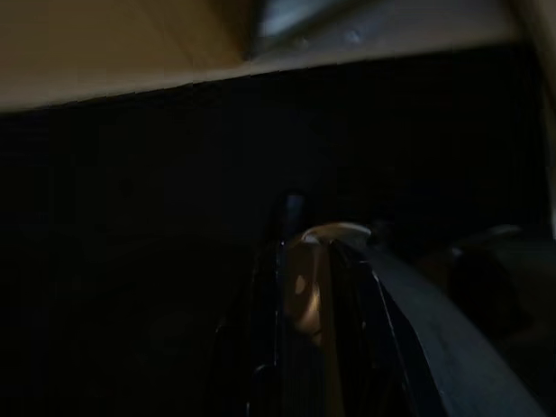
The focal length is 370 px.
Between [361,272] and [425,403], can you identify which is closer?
[425,403]

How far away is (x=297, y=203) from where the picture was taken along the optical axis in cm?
67.2

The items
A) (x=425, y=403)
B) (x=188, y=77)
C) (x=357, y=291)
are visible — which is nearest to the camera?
(x=425, y=403)

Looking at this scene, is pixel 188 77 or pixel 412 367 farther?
pixel 188 77

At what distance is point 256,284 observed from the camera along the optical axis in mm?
85

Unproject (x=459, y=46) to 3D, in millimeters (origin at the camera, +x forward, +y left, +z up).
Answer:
(800, -403, 362)

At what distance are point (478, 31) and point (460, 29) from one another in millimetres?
44

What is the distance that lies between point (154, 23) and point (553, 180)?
89.4 centimetres

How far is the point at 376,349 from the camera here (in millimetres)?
69

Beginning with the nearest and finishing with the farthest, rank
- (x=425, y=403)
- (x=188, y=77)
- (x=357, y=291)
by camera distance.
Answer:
(x=425, y=403) < (x=357, y=291) < (x=188, y=77)

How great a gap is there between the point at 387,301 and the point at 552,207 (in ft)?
3.057

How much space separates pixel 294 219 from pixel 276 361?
23.59 inches

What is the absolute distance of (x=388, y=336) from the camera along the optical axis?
0.072 meters

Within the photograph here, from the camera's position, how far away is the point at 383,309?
78mm

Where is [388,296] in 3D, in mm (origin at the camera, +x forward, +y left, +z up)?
(82, -25, -20)

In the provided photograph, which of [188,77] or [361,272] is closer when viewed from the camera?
[361,272]

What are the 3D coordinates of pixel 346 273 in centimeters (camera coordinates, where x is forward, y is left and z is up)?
(8.9, -1.7, -1.6)

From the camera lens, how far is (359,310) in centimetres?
7.8

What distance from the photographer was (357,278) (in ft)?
0.282

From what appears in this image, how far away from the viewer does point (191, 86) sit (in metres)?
0.660

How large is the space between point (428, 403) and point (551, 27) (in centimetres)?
92.7

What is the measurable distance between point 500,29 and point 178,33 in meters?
0.706

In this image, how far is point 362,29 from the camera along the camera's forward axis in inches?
28.37
